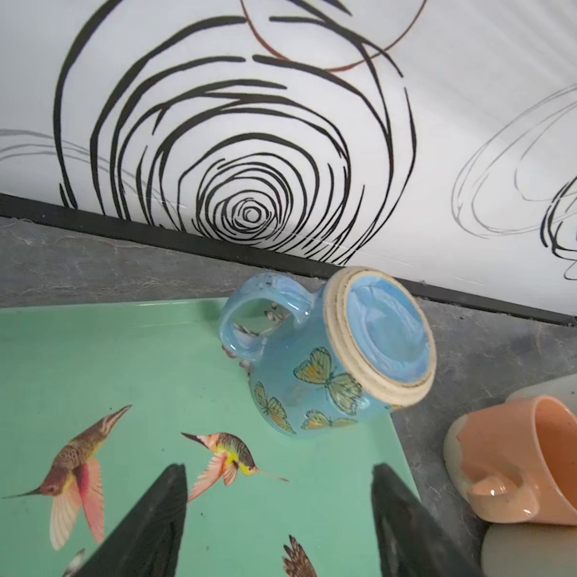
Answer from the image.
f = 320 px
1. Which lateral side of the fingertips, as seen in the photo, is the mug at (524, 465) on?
Right.
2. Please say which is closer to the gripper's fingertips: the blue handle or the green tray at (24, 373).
The blue handle.
